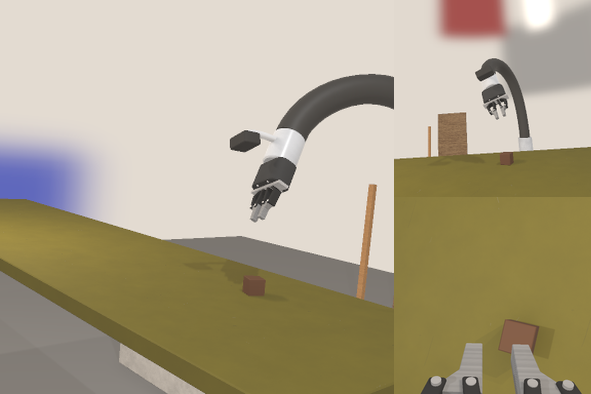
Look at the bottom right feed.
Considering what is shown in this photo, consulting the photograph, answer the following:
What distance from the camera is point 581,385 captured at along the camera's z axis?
0.256 m

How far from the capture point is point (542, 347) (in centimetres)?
27.0

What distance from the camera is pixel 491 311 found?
290mm

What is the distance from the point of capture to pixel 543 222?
0.284 m

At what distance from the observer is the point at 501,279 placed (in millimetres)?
290

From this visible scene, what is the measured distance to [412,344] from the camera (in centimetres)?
31.5

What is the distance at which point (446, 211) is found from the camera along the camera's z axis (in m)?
0.320

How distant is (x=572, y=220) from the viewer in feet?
0.903

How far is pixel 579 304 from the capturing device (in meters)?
0.265
